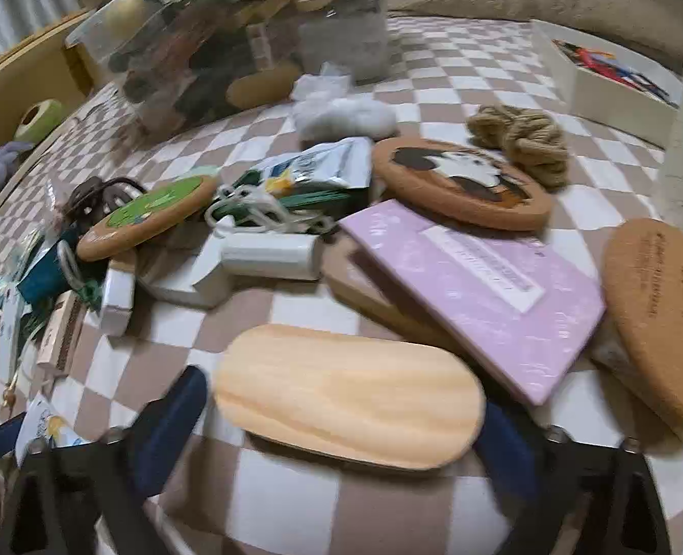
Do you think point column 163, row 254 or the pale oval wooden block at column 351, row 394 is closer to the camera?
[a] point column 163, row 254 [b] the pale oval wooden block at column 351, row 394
b
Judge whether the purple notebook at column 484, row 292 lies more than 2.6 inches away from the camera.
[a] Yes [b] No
a
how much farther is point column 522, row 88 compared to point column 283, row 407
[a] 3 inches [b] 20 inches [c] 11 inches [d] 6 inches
d
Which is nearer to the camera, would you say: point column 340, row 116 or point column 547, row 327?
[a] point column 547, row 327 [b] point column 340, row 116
a
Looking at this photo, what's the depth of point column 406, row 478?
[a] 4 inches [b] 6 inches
a
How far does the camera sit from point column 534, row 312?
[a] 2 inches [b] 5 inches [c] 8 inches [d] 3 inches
d
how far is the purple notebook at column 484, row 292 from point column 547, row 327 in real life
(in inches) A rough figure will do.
1 inch.
